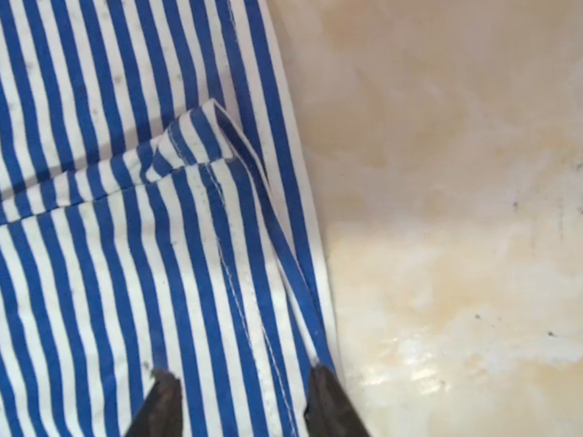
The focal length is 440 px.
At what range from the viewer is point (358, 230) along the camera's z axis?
0.512 ft

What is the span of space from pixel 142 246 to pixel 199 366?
0.044 metres

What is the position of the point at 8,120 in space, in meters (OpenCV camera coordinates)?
(-0.098, -0.031, 0.140)

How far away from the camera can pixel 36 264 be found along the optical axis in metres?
0.150

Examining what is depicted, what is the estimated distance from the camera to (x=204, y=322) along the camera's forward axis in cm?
15.9

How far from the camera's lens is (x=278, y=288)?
158mm

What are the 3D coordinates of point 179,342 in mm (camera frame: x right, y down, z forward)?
(-40, 39, 159)

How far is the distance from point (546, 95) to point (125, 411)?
17.5 centimetres

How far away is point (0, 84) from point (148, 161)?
0.186 ft

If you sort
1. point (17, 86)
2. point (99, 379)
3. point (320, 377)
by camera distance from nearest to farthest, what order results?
1. point (320, 377)
2. point (17, 86)
3. point (99, 379)

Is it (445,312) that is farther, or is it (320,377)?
(445,312)

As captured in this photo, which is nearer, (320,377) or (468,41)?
(320,377)

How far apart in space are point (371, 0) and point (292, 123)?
0.046 meters

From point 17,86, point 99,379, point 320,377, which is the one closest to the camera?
point 320,377

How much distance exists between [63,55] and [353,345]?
0.446ft

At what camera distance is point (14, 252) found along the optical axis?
149mm

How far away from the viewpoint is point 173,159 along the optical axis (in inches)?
5.78

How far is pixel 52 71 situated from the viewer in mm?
138

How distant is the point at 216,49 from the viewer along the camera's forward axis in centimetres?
14.1

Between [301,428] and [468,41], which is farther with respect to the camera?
[301,428]

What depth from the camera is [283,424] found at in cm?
16.7

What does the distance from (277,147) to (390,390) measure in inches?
3.45

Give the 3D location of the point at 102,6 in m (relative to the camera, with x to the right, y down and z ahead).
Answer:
(-0.064, -0.067, 0.135)
